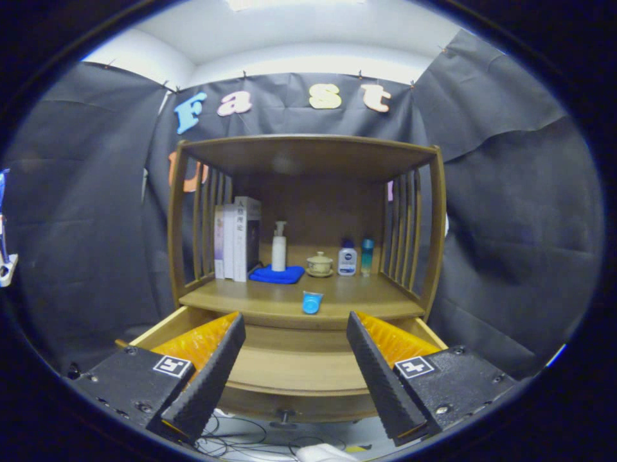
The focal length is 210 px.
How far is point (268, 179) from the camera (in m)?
0.686
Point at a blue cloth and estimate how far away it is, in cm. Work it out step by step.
Position in the image: (287, 276)
Endpoints: (251, 273), (301, 275)
Span in pixels = sqrt((301 - 251)^2 + (275 - 273)^2) = 50 px
Real span ≈ 15.0 cm
Distance = focal length * real span / span in pixels = 210 * 15.0 / 50 = 63.0 cm
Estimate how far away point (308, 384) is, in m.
0.269
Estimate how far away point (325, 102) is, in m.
1.015
